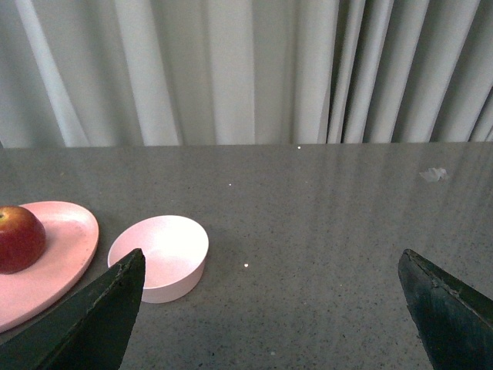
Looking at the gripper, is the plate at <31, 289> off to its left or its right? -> left
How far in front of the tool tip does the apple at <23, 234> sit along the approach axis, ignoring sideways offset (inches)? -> around 9.1 inches
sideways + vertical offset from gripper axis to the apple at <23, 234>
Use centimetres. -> left: 29.5 centimetres, down: 17.6 centimetres
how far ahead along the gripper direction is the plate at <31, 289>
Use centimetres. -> around 18.2 centimetres
